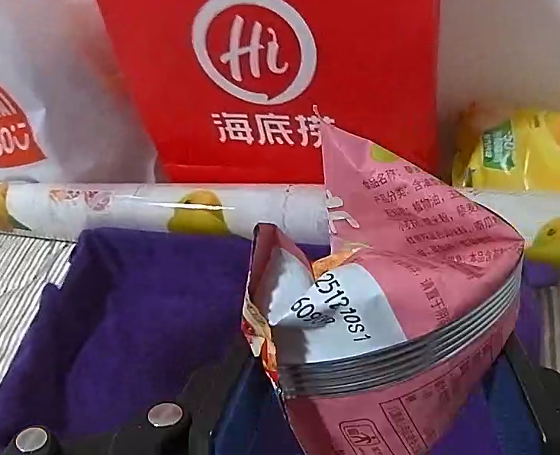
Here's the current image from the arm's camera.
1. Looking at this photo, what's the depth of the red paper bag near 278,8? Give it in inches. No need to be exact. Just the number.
10
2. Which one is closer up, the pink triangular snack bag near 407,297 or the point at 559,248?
pink triangular snack bag near 407,297
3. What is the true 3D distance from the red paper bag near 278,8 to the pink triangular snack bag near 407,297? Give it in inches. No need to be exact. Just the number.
9
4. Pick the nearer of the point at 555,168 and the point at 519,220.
point at 519,220
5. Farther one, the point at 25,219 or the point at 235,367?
point at 25,219
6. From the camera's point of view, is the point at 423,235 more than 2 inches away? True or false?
True
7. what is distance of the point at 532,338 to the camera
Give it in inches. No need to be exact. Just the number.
9
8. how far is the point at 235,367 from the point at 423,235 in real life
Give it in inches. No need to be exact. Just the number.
2
